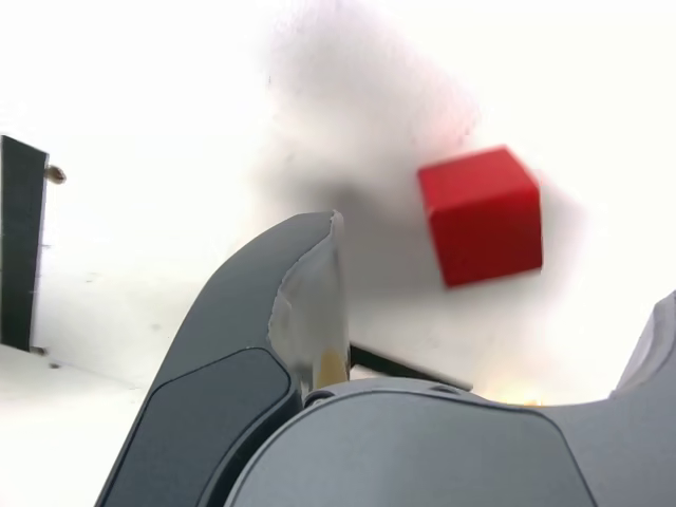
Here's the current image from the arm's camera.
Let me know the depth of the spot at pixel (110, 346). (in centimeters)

25.9 centimetres

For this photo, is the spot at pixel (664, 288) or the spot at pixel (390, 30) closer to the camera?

the spot at pixel (390, 30)

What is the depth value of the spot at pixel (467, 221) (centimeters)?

15.1 centimetres

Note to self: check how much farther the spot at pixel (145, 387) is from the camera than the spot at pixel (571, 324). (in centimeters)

4.4 centimetres

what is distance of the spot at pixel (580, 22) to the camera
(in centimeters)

15.0 centimetres

